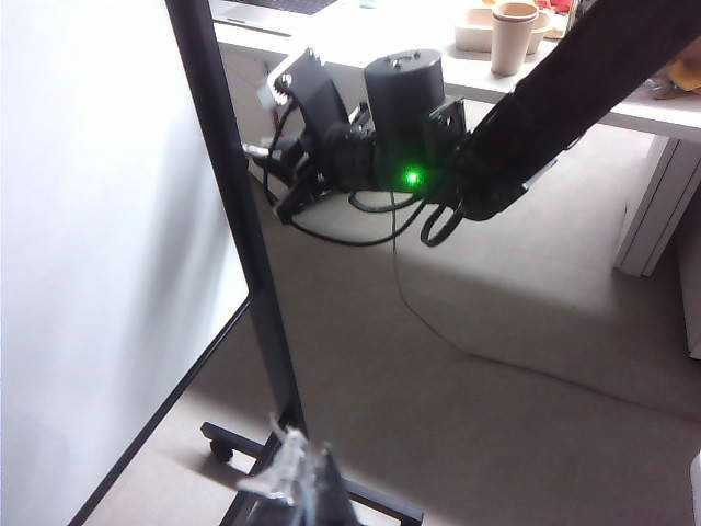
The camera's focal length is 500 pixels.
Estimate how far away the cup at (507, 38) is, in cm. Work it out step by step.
Real size ≈ 6.0 cm
Opposite edges: (492, 38), (529, 38)
Apparent size = 529 − 492 = 37 px
Distance from the camera = focal length × real size ÷ apparent size = 500 × 6.0 ÷ 37 = 81.1 cm
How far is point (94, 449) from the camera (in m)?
0.45
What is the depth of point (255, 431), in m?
1.23
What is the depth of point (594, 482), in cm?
110.5
